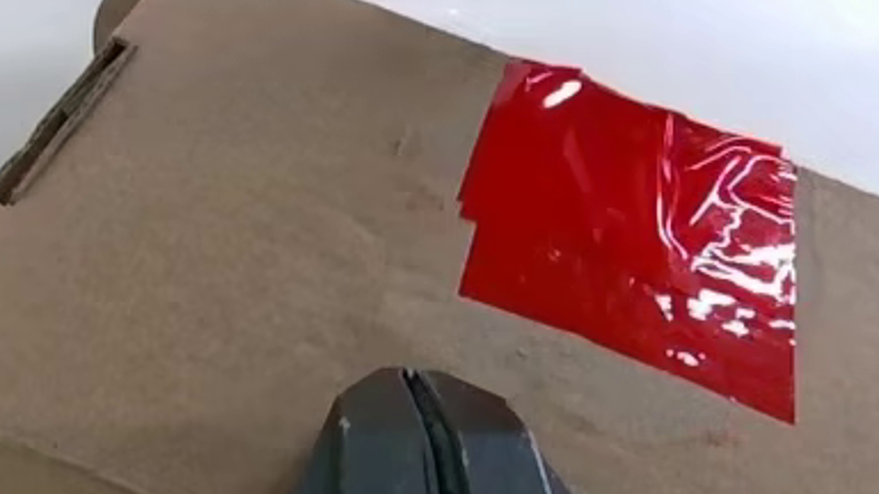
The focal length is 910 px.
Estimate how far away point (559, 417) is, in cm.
10.5
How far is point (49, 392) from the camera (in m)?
0.092
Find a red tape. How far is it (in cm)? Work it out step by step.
Pixel: (632, 222)
Edges: (470, 164), (795, 289)
Size in the image = √((795 - 470)² + (289 - 164)²) = 348 px
True size ≈ 4.8 cm
Distance from the camera = focal length · true size / size in the image = 910 · 4.8 / 348 = 12.6 cm
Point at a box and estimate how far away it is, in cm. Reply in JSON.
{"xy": [225, 234], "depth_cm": 11.1}
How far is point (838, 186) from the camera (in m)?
0.137
